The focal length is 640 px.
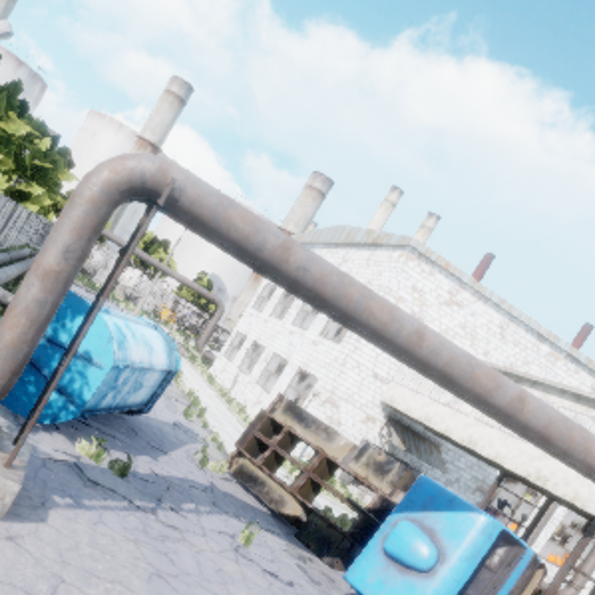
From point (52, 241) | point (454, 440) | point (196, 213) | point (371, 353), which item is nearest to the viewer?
point (52, 241)

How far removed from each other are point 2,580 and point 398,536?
326 inches

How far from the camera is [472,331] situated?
104 ft

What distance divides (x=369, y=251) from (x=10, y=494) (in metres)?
27.4

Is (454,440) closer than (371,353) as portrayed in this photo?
Yes

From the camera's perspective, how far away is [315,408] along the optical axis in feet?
96.4

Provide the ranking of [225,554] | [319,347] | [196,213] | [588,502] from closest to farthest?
[196,213] < [225,554] < [588,502] < [319,347]

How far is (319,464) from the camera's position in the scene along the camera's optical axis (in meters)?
17.1

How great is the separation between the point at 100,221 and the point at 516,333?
2739 centimetres

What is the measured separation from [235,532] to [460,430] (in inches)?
513

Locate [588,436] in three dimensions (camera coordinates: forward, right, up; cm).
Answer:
(1090, 451, -230)

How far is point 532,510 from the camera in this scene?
33.8 meters

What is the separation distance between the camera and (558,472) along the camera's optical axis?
20.0 m

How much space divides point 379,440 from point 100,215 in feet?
80.7

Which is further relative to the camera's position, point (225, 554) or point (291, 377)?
point (291, 377)

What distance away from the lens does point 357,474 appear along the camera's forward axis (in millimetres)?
16700

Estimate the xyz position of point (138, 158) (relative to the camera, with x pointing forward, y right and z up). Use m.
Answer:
(8.26, -2.10, 1.77)

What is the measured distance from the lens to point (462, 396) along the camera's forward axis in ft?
36.8

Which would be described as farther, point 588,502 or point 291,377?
point 291,377

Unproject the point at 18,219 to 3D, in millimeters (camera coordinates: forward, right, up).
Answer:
(45733, -20930, 5757)

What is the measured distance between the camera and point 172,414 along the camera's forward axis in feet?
74.4

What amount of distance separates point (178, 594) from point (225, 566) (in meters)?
2.42

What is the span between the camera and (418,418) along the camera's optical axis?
2702 centimetres
